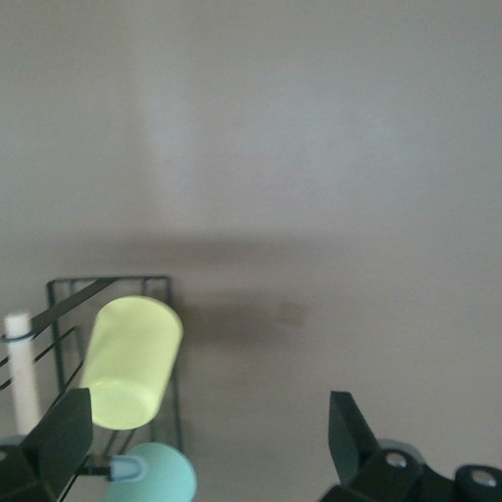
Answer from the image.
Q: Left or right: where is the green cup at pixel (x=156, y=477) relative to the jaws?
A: Left.
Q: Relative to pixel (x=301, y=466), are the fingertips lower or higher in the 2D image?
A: Higher.
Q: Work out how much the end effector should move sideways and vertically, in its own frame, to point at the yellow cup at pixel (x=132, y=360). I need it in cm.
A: Left: 6.6 centimeters, down: 3.2 centimeters.
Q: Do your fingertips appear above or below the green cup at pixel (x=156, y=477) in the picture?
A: Above.
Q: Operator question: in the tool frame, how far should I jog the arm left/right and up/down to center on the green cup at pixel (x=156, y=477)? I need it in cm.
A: Left: 5.4 centimeters, down: 13.2 centimeters.
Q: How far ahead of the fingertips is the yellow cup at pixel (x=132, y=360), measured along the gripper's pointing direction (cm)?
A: Approximately 12.3 centimeters.
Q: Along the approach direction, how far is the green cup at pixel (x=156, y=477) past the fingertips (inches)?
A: Approximately 5.3 inches.
